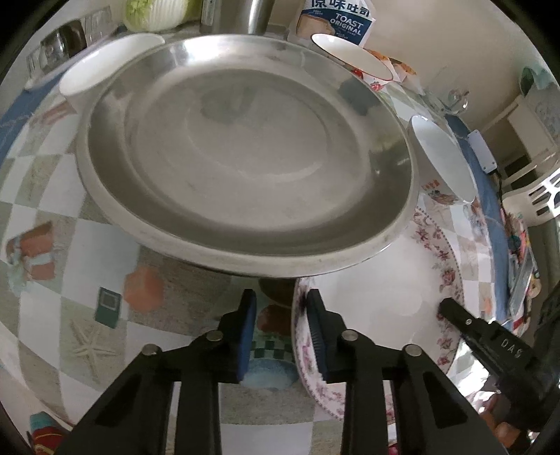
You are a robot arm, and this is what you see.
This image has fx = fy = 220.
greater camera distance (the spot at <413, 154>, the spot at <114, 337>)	the spot at <413, 154>
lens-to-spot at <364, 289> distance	151 mm
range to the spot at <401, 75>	297 mm
